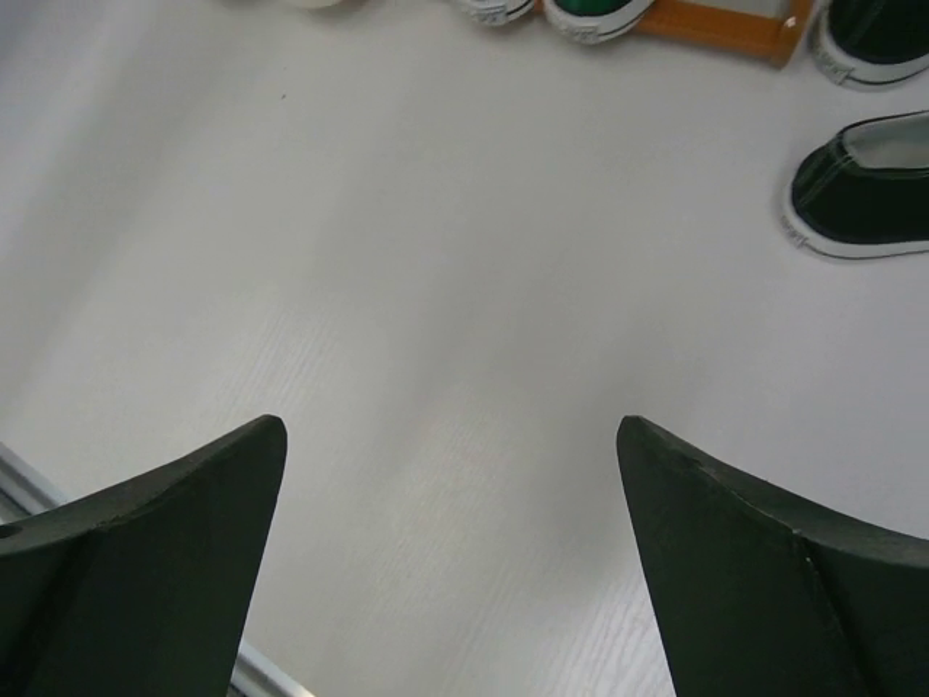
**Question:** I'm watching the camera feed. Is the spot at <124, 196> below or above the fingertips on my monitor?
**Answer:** The spot at <124, 196> appears above the fingertips in the picture.

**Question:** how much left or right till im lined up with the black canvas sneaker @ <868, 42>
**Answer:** Centering the tool tip on the black canvas sneaker @ <868, 42> calls for a sideways translation of 22.4 cm right.

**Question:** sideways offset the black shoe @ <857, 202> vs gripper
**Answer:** Laterally, the black shoe @ <857, 202> lies away from the gripper tips by 20.2 cm right.

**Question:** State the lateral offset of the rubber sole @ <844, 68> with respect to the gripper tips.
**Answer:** The left/right gap between the gripper fingers and the rubber sole @ <844, 68> measures 22.4 cm right.

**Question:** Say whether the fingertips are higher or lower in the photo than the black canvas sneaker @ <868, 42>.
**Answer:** The fingertips are lower in the photo.

